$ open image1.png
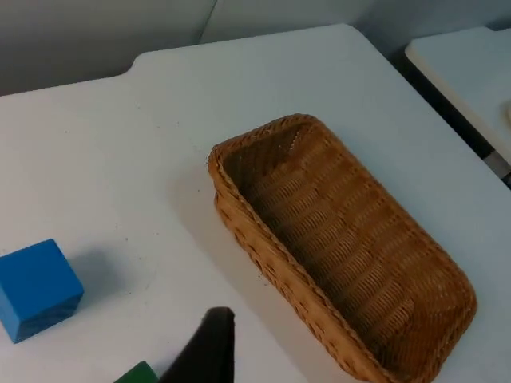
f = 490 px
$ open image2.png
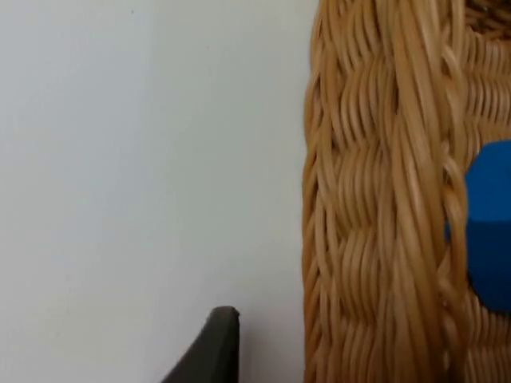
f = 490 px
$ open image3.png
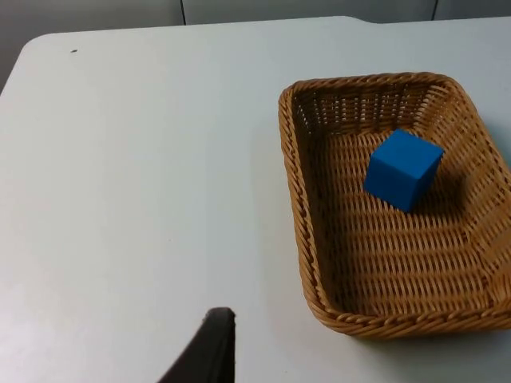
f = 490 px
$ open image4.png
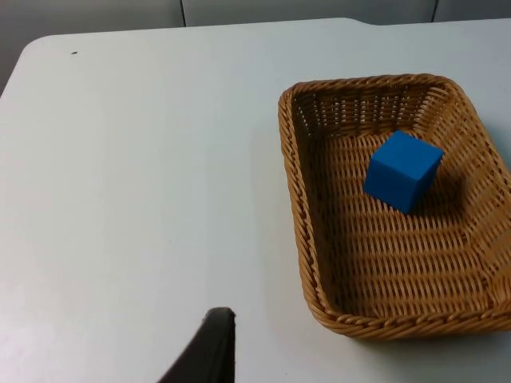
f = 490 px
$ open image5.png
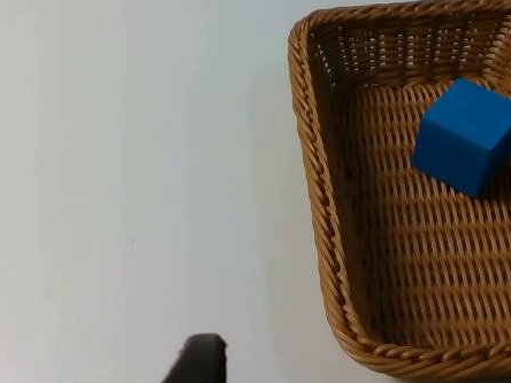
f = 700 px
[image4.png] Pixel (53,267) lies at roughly 0.480 m from the camera.
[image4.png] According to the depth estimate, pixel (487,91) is 0.630 m from the camera.
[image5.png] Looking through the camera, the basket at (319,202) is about 0.428 m away.
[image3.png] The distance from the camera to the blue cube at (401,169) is 0.458 m.
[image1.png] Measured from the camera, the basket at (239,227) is 0.506 m away.
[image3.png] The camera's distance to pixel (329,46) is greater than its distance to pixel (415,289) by 0.268 m.
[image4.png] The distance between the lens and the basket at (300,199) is 0.439 m.
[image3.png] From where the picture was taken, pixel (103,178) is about 0.553 m away.
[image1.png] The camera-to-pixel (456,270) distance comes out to 0.557 m.
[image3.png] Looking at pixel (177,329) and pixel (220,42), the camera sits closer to pixel (177,329).
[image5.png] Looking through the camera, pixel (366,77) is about 0.570 m away.
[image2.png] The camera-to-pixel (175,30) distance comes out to 0.149 m.
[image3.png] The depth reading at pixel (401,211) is 0.494 m.
